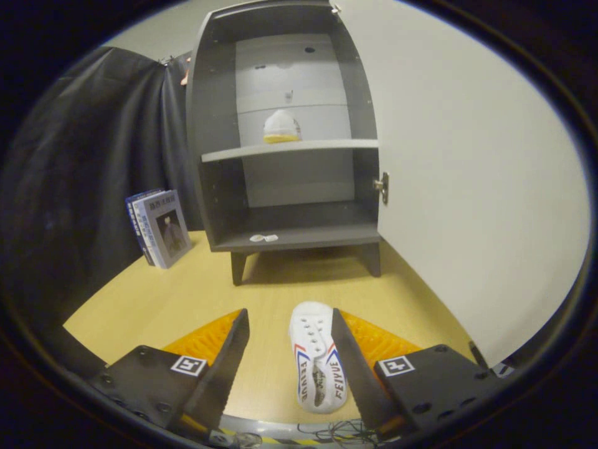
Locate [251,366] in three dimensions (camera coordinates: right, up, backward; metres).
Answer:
(-0.073, -0.249, -0.233)

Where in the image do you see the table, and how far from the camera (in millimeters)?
[169, 293], 420 millimeters

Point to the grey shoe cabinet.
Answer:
(218, 125)

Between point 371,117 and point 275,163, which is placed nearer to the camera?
point 371,117

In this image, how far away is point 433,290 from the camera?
0.20 metres

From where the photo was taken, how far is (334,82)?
0.49 m

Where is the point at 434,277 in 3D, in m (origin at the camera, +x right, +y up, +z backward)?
(0.163, -0.071, -0.198)

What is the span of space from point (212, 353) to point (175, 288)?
0.47m

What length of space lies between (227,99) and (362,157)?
0.42 metres

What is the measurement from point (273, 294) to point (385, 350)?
36.0 cm

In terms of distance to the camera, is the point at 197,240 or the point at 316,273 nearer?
the point at 316,273

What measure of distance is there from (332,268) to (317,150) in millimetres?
387

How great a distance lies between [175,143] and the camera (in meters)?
0.79

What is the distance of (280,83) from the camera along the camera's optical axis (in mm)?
501

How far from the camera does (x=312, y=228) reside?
1.409 feet

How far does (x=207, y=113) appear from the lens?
340 millimetres

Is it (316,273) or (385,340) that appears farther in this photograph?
(316,273)

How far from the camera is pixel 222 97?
0.41 m

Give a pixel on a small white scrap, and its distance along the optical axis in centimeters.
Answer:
(261,238), 40.5 centimeters

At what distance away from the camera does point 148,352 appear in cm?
5.7
